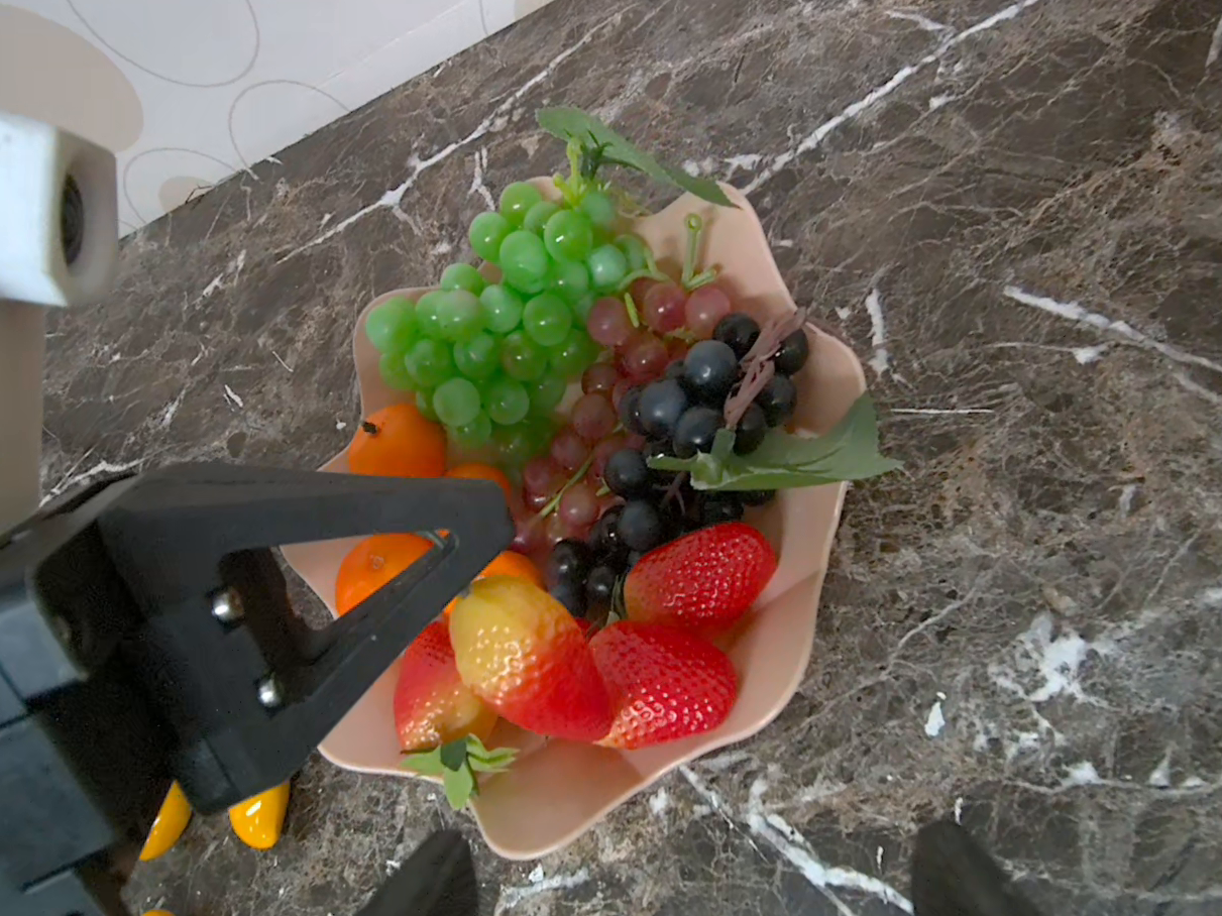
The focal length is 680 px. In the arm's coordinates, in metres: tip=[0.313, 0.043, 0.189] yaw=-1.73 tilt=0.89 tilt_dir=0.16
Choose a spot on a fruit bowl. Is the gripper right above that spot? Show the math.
Fruit bowl: pixel (538, 805)
Where the gripper would land: (863, 787)
Error right in the picture: about -0.101 m
Error up in the picture: about -0.003 m
Picture right, in the arm's axes = (cos(yaw), sin(yaw)) = (cos(-1.73), sin(-1.73)) = (-0.159, -0.987)
Picture up, in the arm's axes = (-sin(yaw), cos(yaw)) = (0.987, -0.159)
Move = error right * picture right + error up * picture up = -0.101 * (-0.159, -0.987) + (-0.003) * (0.987, -0.159) = (0.013, 0.100) m
Target = tip + move = (0.313, 0.043) + (0.013, 0.100) = (0.326, 0.143) m
Distance to move = sqrt(0.013^2 + 0.100^2) = 0.101 m
Lined up (within 0.02 m)? 0.101 >= 0.02, so no
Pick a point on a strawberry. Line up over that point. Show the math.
Strawberry: pixel (672, 675)
Where the gripper would land: (863, 787)
Error right in the picture: about -0.046 m
Error up in the picture: about 0.034 m
Picture right, in the arm's axes = (cos(yaw), sin(yaw)) = (cos(-1.73), sin(-1.73)) = (-0.159, -0.987)
Picture up, in the arm's axes = (-sin(yaw), cos(yaw)) = (0.987, -0.159)
Move = error right * picture right + error up * picture up = -0.046 * (-0.159, -0.987) + 0.034 * (0.987, -0.159) = (0.041, 0.040) m
Target = tip + move = (0.313, 0.043) + (0.041, 0.040) = (0.354, 0.083) m
Distance to move = sqrt(0.041^2 + 0.040^2) = 0.057 m
Already lined up (within 0.02 m)? 0.057 >= 0.02, so no
